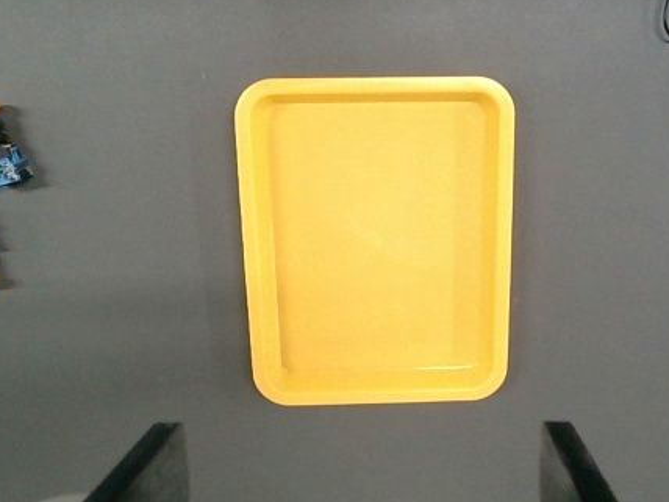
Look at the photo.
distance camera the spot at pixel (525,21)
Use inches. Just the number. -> 22.2
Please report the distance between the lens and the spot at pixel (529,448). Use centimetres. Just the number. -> 67.8
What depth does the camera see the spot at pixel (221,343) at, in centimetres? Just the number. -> 66.9
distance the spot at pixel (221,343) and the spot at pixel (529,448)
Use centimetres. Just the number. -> 36.5
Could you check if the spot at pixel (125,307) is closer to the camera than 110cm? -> Yes
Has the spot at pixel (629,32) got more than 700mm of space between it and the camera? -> No
